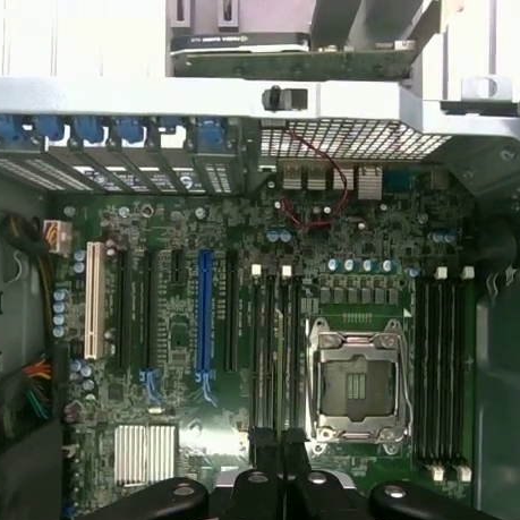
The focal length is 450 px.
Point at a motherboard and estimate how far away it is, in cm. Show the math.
Position in the image: (215, 317)
Endpoints: (68, 345), (473, 334)
Span in the image = √((473 - 68)² + (345 - 334)²) = 405 px
Real span ≈ 30.8 cm
Depth = focal length × real span / span in the image = 450 × 30.8 / 405 = 34.2 cm
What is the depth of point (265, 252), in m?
0.341
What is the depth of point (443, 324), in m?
0.338
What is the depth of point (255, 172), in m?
0.333
